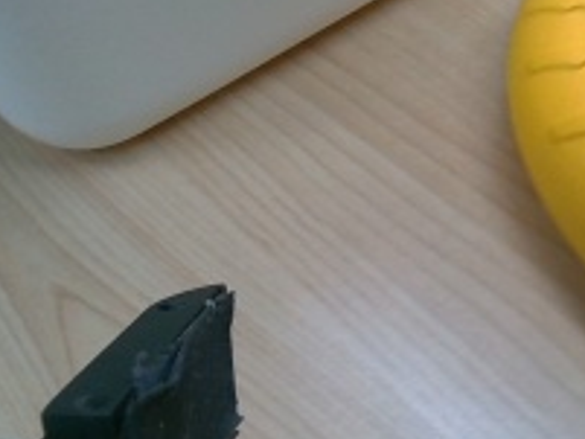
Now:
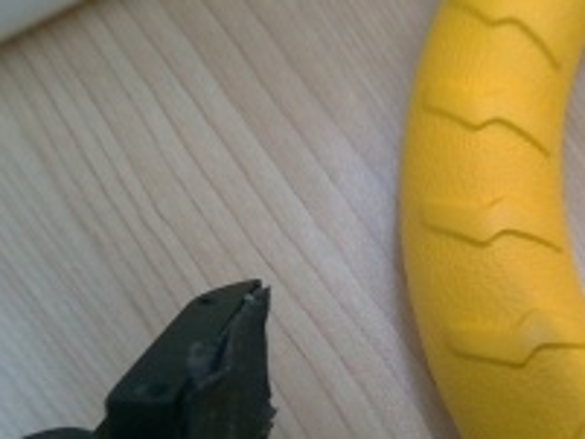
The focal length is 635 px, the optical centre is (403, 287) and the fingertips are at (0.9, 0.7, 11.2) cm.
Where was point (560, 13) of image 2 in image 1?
out of view
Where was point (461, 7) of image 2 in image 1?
[537, 12]
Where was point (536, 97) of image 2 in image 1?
out of view
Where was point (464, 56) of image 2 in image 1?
[551, 33]
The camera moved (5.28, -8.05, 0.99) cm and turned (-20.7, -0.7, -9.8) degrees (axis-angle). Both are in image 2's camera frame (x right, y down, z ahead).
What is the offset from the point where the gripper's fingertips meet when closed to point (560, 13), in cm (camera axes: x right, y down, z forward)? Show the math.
Same point in image 1: out of view, so can't triangulate
Depth by eye ≈ 15.2 cm
Right of the camera = (x − centre x) × depth ÷ focal length = (560 − 403) × 15.2 ÷ 635 = 3.8 cm
Down from the camera = (y − centre y) × depth ÷ focal length = (13 − 287) × 15.2 ÷ 635 = -6.6 cm
From the fingertips = (right, down, depth) − fingertips = (3.8, -6.6, 15.2) − (0.9, 0.7, 11.2) = (2.9, -7.3, 4.0) cm
Is that point where the fingertips would close? no
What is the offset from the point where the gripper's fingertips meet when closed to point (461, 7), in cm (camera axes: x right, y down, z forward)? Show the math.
Same point in image 1: (537, 12)
Lens distortion: small
Without the rotation = (537, 12) rotated by (20.7, 0.7, 9.8) degrees = (663, -289)
Shift in y = -289 − 7 = -296 px
Pixels from centre = -289 − 287 = -576 px
Depth = (focal length × move down − pixels from centre × move ahead) ÷ shift = (635 × (-8.05) − (-576) × 0.99) ÷ (-296) = (-5111.75 − (-570.24)) ÷ (-296) = -4541.51 ÷ (-296) = 15.3 cm
Right of the camera = (x − centre x) × depth ÷ focal length = (461 − 403) × 15.3 ÷ 635 = 1.4 cm
Down from the camera = (y − centre y) × depth ÷ focal length = (7 − 287) × 15.3 ÷ 635 = -6.7 cm
From the fingertips = (right, down, depth) − fingertips = (1.4, -6.7, 15.3) − (0.9, 0.7, 11.2) = (0.5, -7.4, 4.1) cm
Is that point where the fingertips would close? no
